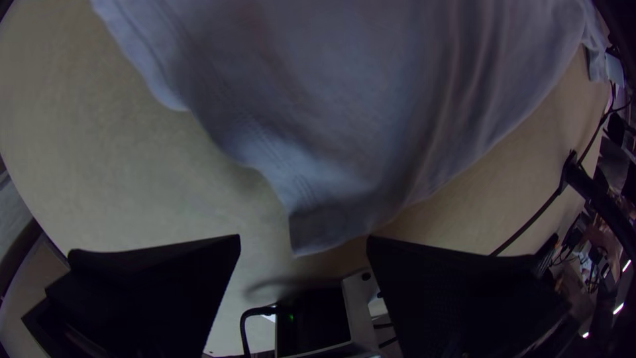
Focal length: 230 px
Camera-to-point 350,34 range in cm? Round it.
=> about 9 centimetres
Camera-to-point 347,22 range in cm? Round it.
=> about 8 centimetres
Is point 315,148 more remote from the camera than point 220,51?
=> yes
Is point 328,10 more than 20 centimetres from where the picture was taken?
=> no
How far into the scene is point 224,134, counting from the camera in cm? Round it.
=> about 10 centimetres
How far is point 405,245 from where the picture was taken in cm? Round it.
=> about 8 centimetres
